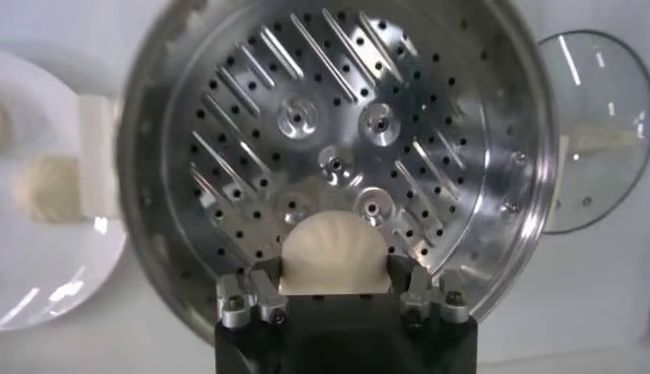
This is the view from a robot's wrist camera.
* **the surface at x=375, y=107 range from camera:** 28.9 centimetres.
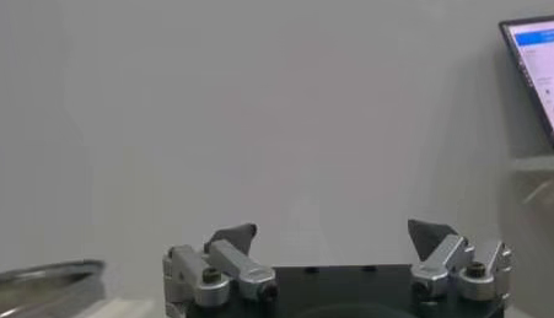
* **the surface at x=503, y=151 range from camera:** 68.7 centimetres.
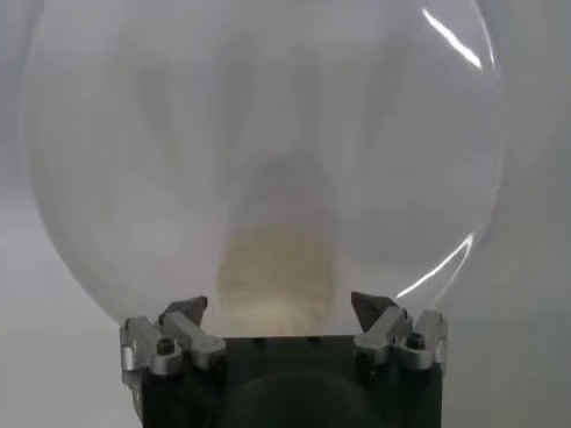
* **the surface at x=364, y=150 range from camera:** 28.5 centimetres.
